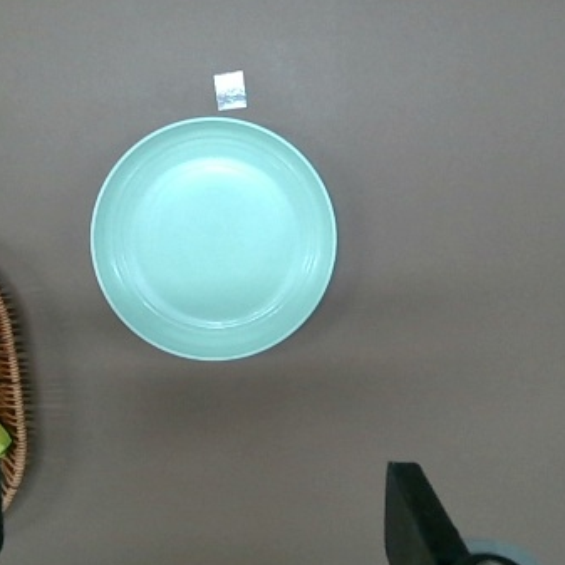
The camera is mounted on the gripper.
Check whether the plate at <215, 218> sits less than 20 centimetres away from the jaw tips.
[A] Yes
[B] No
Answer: [B]
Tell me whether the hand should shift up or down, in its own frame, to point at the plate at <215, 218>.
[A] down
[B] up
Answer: [B]
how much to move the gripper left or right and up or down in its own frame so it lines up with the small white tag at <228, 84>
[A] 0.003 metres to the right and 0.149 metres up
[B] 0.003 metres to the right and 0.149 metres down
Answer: [A]
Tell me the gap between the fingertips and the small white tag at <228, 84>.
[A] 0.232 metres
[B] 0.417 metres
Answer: [B]
